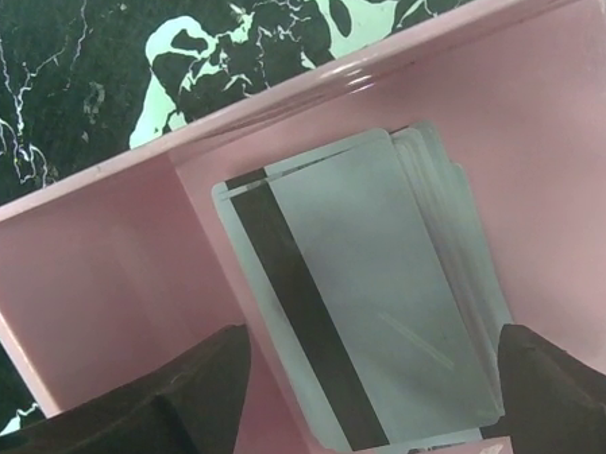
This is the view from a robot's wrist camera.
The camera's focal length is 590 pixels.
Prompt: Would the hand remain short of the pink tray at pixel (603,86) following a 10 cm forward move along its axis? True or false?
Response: False.

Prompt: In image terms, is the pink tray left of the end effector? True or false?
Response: False.

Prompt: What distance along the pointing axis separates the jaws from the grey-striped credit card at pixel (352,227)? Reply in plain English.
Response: Approximately 2.5 cm.

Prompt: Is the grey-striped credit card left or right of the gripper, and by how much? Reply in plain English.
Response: Roughly 0.1 cm to the right for the grey-striped credit card.

